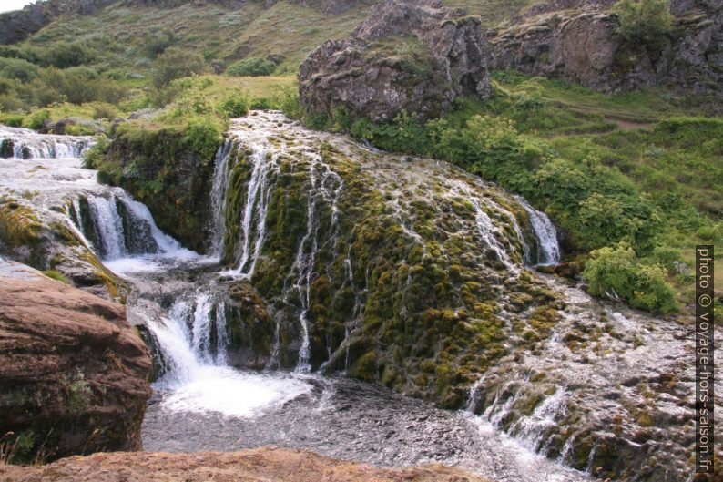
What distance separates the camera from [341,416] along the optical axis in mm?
11516

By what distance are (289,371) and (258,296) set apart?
2461mm

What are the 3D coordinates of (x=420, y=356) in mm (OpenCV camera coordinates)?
(1466, 2887, 13188)

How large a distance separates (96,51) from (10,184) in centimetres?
4143

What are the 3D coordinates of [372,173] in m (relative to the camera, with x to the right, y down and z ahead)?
(0.39, -2.31, 18.11)

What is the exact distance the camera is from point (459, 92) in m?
23.5

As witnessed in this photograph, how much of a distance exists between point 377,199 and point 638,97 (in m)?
16.6

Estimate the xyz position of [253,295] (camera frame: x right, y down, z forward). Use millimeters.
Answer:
(-3103, 1571, 15188)

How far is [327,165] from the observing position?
17.8 m

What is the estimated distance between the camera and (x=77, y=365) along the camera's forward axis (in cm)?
827

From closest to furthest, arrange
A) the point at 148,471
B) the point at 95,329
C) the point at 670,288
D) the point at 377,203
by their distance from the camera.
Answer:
the point at 148,471 → the point at 95,329 → the point at 670,288 → the point at 377,203

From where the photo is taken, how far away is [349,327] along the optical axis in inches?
567

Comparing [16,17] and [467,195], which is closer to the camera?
[467,195]

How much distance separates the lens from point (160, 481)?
600cm

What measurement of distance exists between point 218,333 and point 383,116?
1161cm

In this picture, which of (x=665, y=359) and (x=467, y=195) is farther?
(x=467, y=195)

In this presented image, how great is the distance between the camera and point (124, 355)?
9234 mm

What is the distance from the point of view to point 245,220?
17547 mm

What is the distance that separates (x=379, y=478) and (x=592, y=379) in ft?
20.0

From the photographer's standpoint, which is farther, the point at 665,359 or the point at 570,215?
the point at 570,215

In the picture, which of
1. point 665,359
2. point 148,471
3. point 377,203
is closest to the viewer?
point 148,471

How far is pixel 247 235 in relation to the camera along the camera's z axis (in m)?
17.3

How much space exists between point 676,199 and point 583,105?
825cm
